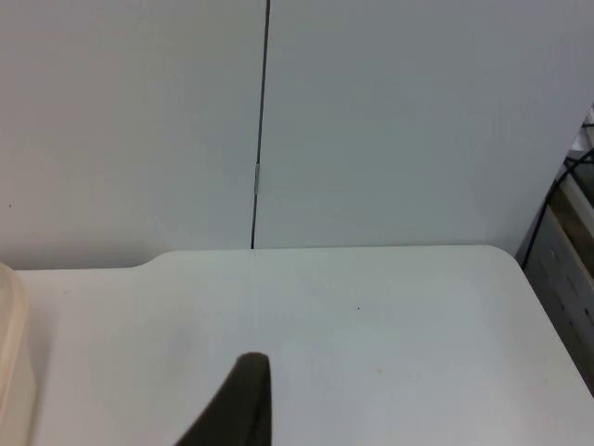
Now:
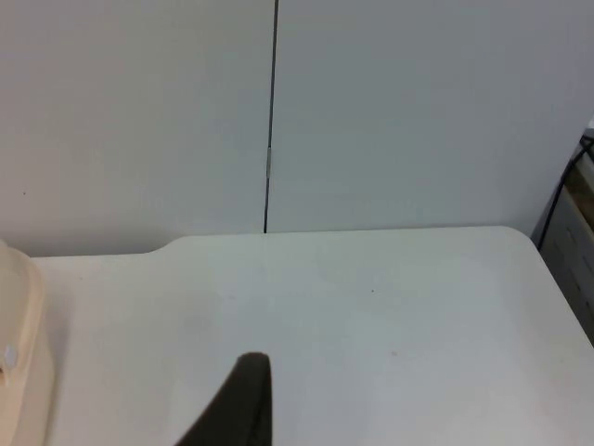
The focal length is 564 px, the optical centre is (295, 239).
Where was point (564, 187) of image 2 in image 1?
[549, 206]
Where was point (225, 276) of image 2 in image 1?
[211, 291]
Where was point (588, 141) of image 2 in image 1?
[572, 162]
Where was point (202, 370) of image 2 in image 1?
[187, 386]
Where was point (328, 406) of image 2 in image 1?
[313, 424]
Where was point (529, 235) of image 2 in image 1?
[514, 254]
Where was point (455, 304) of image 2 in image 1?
[441, 322]
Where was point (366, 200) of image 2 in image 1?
[353, 217]
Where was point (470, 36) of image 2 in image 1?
[456, 58]
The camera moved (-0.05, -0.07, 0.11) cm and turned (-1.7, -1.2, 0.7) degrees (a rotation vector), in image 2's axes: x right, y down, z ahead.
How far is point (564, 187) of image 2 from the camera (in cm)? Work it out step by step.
In image 1: (549, 206)
Lens distortion: small
Corrected for the turn = (549, 206) rotated by (1.7, 1.2, -0.7) degrees = (563, 186)
Shift in x = 563 - 564 = -1 px, too small to triangulate
Depth by eye ≈ 95.1 cm
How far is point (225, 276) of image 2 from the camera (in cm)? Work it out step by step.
In image 1: (211, 291)
Lens distortion: small
Corrected for the turn = (211, 291) rotated by (1.7, 1.2, -0.7) degrees = (224, 275)
Shift in x = 224 - 225 = -1 px, too small to triangulate
Depth by eye ≈ 70.8 cm
